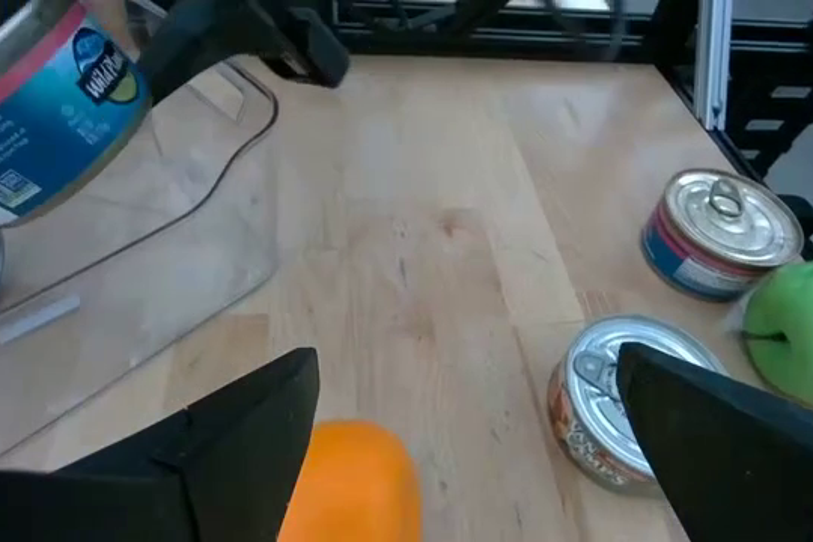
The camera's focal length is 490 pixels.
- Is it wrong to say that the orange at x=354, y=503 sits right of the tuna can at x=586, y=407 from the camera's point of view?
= yes
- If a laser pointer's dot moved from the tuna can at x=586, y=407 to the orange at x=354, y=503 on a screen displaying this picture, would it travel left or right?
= left
